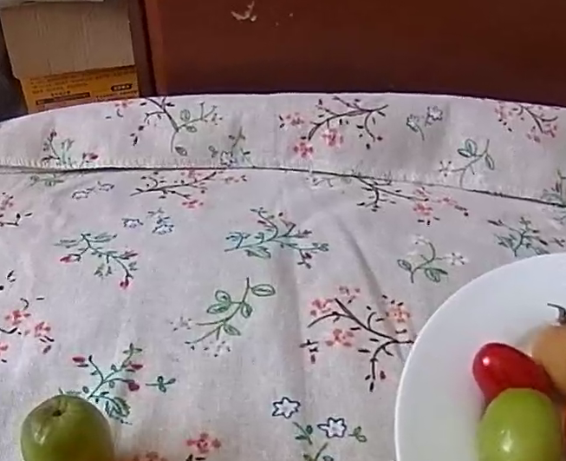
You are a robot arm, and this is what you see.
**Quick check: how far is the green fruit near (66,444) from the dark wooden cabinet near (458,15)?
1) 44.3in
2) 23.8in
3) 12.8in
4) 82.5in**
3

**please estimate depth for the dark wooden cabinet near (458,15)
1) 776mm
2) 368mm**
2

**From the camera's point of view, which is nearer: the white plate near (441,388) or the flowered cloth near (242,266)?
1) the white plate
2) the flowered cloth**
1

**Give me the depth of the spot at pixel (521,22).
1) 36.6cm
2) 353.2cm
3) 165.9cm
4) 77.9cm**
1

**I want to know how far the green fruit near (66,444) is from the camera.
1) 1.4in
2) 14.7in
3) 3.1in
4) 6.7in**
4

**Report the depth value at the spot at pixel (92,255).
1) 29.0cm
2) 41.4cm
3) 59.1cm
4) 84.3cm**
1

